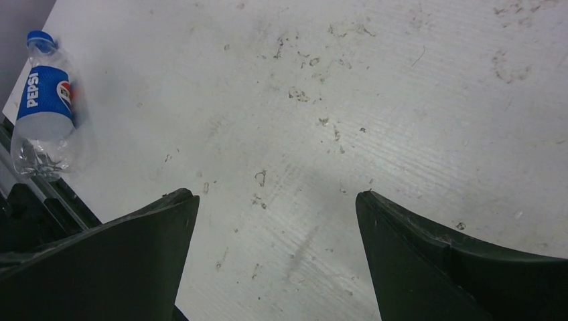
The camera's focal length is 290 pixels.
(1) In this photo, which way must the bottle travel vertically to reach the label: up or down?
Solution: up
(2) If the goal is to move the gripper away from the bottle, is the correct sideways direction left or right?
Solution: right
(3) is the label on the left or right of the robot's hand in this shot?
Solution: left
